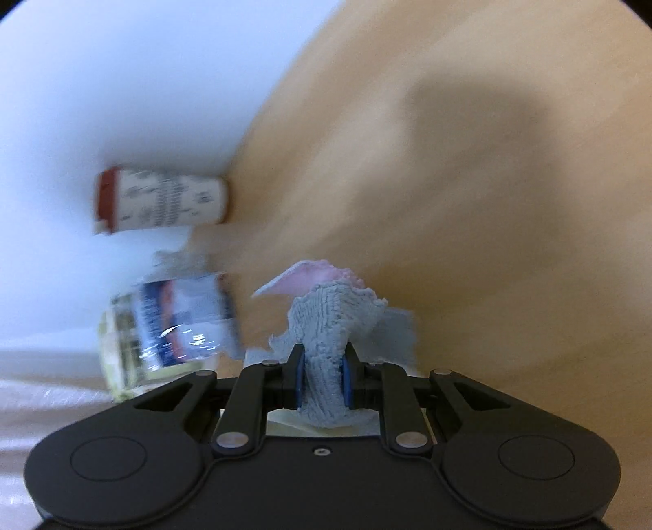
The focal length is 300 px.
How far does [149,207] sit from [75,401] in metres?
0.862

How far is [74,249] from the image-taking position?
430mm

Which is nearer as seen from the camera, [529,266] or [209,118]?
[529,266]

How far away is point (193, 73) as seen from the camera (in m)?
0.239

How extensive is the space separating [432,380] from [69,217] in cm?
51.6

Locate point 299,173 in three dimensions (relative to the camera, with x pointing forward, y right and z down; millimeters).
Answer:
(271, -16, -100)

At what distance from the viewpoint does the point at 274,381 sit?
9.6 cm

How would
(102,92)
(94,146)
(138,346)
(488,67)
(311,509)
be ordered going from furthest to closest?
(138,346)
(94,146)
(102,92)
(488,67)
(311,509)

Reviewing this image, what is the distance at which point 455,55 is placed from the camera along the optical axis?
5.37 inches

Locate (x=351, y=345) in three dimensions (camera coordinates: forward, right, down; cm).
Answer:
(12.8, 1.4, 2.7)

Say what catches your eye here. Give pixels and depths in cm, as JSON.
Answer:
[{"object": "grey cloth", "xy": [326, 347], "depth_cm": 12.3}]

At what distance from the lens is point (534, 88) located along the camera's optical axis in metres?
0.106

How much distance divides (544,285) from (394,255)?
0.100 metres

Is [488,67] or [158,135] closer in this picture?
[488,67]

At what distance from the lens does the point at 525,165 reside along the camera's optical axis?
0.399 ft

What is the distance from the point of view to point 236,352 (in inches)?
16.10

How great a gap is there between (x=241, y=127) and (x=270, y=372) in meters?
0.341

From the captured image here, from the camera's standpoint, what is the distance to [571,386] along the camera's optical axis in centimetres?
10.8
